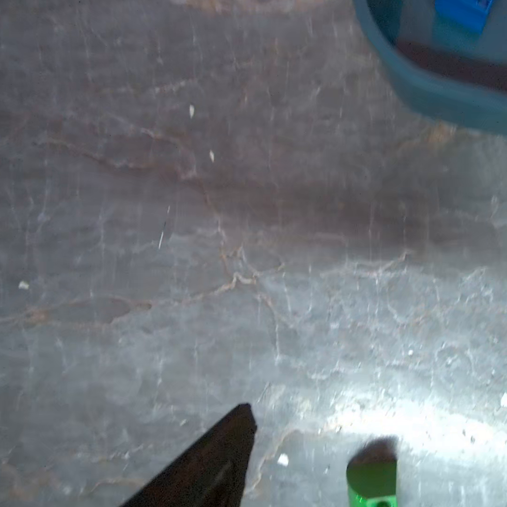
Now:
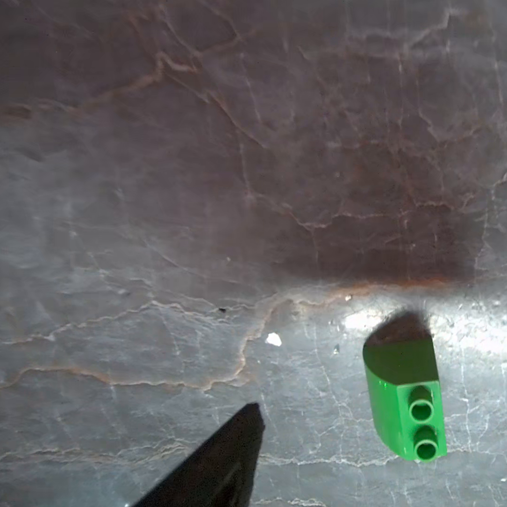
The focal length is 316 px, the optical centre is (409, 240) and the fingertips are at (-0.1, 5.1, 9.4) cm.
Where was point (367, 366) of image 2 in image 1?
[348, 482]
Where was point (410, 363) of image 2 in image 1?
[378, 481]
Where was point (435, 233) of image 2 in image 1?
[398, 383]
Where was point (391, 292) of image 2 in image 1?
[368, 425]
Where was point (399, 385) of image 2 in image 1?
[369, 499]
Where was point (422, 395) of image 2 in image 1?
out of view
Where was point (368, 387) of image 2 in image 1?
[348, 500]
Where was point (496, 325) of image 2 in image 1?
[443, 451]
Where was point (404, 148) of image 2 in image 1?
[378, 328]
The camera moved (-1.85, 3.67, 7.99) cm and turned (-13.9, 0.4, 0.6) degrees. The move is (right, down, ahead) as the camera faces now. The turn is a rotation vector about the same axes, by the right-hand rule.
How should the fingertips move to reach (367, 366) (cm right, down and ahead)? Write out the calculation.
In image 1: (348, 482)
Lens distortion: small, but non-square pixels can throw off triangulation
Depth ≈ 13.1 cm
Right of the camera ≈ -1.7 cm
Down from the camera ≈ 4.9 cm
Offset = (right, down, depth) - fingertips = (-1.7, 4.9, 13.1) - (-0.1, 5.1, 9.4) = (-1.6, -0.2, 3.7) cm
Is that point where the fingertips would close? no
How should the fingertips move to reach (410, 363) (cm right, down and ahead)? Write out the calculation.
In image 1: (378, 481)
Lens distortion: small
With the camera's turn undone = (378, 481) rotated by (13.9, -0.4, -0.6) degrees = (382, 377)
Disparity in x = 382 - 410 = -28 px
Pixels from centre = 382 - 409 = -27 px
Depth = (focal length × move right - pixels from centre × move ahead) / disparity = (316 × (-1.85) - (-27) × 7.99) / (-28) = (-584.6 - (-215.73)) / (-28) = -368.87 / (-28) = 13.2 cm
Right of the camera ≈ 0.1 cm
Down from the camera ≈ 4.8 cm
Offset = (right, down, depth) - fingertips = (0.1, 4.8, 13.2) - (-0.1, 5.1, 9.4) = (0.2, -0.3, 3.8) cm
Is that point where the fingertips would close? no
